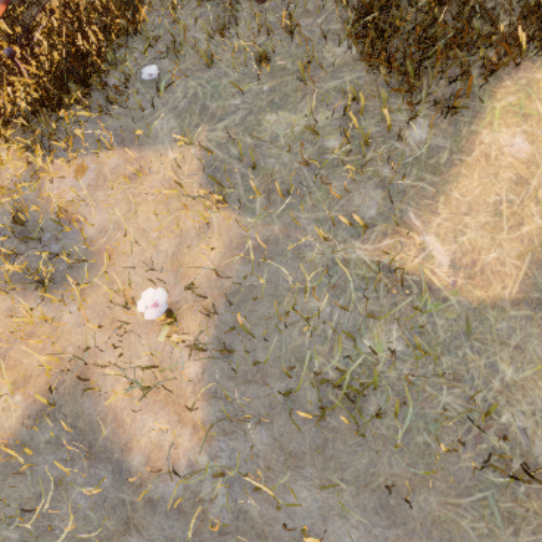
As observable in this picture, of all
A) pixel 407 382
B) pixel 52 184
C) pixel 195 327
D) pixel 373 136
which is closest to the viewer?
pixel 407 382

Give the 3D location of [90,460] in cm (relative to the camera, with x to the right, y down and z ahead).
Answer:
(-172, 176, 446)

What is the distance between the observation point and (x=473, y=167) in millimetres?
4869

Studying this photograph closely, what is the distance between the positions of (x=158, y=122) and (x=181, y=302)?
244cm

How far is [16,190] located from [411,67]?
202 inches

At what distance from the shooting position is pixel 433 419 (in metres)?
4.17

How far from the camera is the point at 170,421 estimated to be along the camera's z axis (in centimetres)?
456

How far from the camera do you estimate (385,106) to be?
5.09m

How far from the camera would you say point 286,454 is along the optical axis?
4289 mm

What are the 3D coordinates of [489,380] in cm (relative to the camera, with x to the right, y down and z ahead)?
(169, 84, 420)

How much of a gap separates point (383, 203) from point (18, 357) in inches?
163

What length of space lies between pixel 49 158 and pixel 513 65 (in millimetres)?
5557

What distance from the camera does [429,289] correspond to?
178 inches

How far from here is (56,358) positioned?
15.6 ft

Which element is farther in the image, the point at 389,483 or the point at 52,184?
the point at 52,184

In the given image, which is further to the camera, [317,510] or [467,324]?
[467,324]

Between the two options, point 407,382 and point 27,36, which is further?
point 27,36

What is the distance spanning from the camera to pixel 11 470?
4.37 metres

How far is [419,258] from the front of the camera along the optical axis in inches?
174

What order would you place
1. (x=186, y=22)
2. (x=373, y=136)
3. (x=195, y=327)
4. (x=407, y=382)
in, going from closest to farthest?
(x=407, y=382), (x=195, y=327), (x=373, y=136), (x=186, y=22)

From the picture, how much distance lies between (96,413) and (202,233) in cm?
213

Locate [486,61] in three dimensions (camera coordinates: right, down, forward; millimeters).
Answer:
(2108, -2106, 4844)

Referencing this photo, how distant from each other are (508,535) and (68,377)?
12.8 ft
